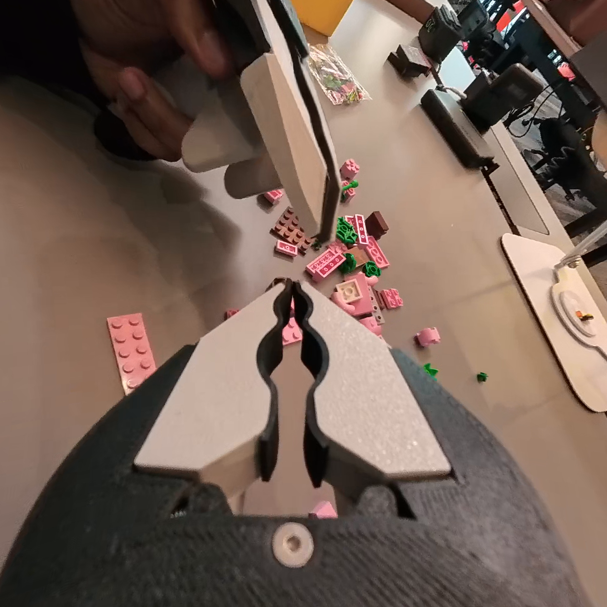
Input: The spot at (310,158) is less than 20 cm from camera, true?
Output: Yes.
Input: Does the spot at (290,389) lie farther from the camera than the spot at (283,494)?
Output: Yes.
Input: Is the spot at (495,370) or the spot at (99,264) the nearer one?
Output: The spot at (99,264) is closer to the camera.
